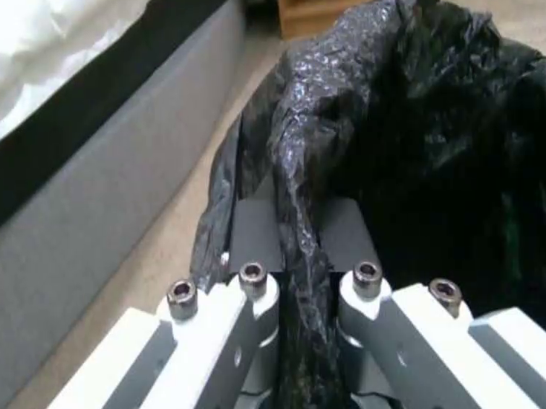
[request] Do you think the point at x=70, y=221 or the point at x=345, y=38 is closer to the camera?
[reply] The point at x=345, y=38
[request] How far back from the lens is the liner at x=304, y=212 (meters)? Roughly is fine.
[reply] 0.10 m
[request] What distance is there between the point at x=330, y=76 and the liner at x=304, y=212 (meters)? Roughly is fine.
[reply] 0.04 m
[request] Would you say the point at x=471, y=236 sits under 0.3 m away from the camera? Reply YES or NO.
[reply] YES
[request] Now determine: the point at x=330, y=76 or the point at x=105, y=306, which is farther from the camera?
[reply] The point at x=105, y=306
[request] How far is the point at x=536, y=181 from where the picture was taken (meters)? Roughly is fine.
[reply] 0.17 m
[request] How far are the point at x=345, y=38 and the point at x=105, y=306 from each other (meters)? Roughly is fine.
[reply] 0.57 m
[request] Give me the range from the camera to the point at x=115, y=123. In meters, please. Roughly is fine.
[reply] 0.59 m
